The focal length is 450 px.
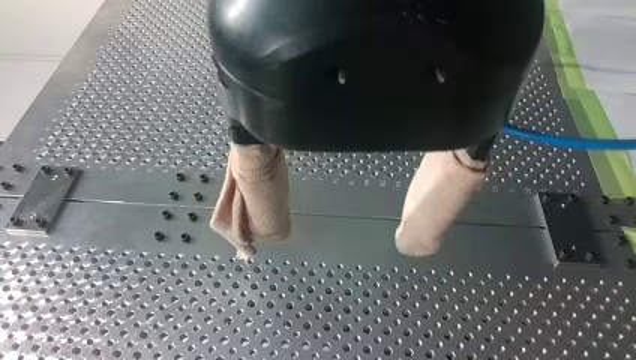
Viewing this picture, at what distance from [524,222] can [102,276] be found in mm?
482

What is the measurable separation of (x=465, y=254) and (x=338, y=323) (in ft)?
0.548

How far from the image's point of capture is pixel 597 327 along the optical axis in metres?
0.461

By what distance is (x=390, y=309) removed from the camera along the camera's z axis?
0.471 metres

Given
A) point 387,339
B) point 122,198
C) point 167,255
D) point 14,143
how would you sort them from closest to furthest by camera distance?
point 387,339, point 167,255, point 122,198, point 14,143

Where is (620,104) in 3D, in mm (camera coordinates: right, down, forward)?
(443, -134, 681)

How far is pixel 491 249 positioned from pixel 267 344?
10.56 inches

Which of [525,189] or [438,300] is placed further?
[525,189]

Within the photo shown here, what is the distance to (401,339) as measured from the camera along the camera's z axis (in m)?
0.452

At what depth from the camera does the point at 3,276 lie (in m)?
0.493

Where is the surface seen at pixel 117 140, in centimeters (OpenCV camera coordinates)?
(-28.1, -7.4, 62.5)

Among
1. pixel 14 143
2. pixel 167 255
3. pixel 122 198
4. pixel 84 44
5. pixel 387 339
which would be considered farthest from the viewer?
pixel 84 44

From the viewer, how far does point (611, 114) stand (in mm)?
664

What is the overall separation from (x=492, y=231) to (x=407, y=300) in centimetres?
14.1

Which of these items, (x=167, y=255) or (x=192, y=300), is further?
(x=167, y=255)

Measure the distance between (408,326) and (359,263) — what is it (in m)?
0.086

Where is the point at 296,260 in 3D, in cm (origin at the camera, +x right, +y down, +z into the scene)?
(-3.0, 7.4, 50.8)

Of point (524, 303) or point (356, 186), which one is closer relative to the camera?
point (524, 303)

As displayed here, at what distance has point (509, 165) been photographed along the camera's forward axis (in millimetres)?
600

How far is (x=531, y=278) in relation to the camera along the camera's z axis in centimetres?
49.7

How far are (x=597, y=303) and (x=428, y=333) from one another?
18.3 centimetres

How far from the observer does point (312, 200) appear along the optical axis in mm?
561

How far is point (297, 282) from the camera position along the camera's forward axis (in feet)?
1.606
